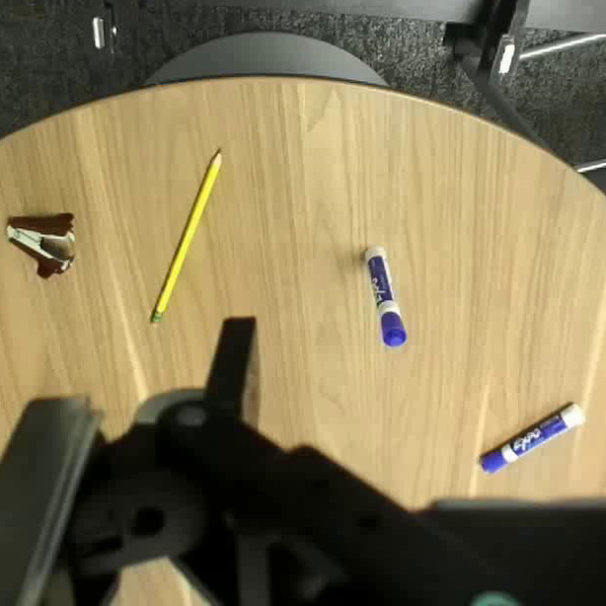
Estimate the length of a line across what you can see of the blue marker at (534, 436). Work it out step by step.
Physical size: about 12.4 cm
Opposite edges: (481, 467), (582, 410)
Size in pixels = sqrt((582 - 481)^2 + (467 - 410)^2) = 116 px
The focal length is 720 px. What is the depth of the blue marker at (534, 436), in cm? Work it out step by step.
Depth = focal length * physical size / size in pixels = 720 * 12.4 / 116 = 77.0 cm
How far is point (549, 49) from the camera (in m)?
1.241
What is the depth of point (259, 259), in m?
0.641
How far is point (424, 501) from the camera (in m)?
0.828
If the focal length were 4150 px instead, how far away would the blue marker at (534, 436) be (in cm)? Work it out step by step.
Depth = focal length * physical size / size in pixels = 4150 * 12.4 / 116 = 443.6 cm
